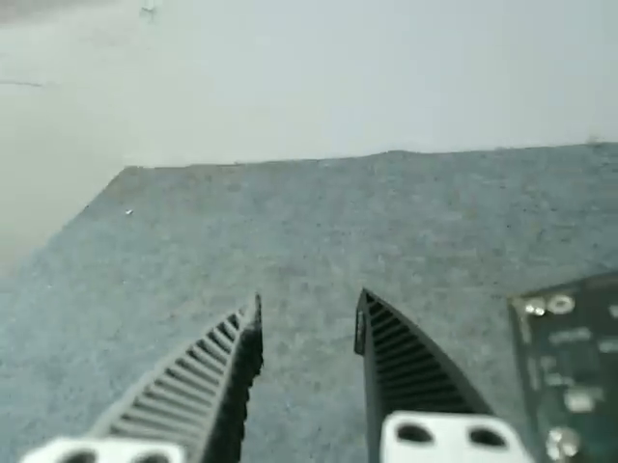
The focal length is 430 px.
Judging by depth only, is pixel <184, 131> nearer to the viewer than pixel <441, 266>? no
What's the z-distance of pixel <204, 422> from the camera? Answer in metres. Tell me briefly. I'd say 0.079 m.
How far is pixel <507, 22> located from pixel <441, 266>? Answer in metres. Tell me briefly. roughly 0.216 m
